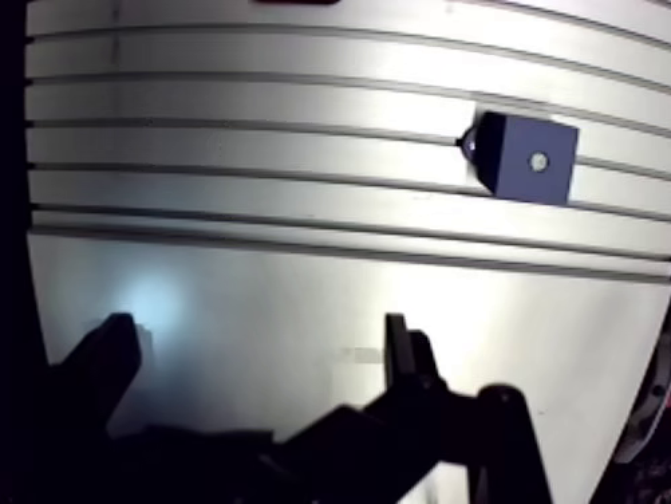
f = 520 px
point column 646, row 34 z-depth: 45.1 centimetres
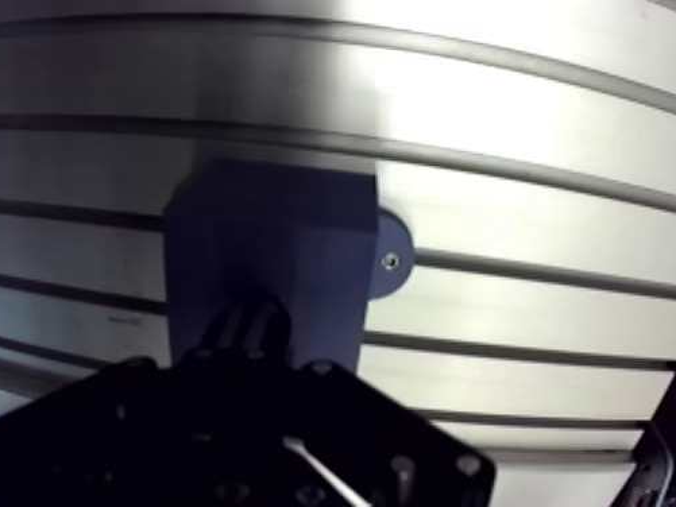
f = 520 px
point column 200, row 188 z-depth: 19.3 centimetres
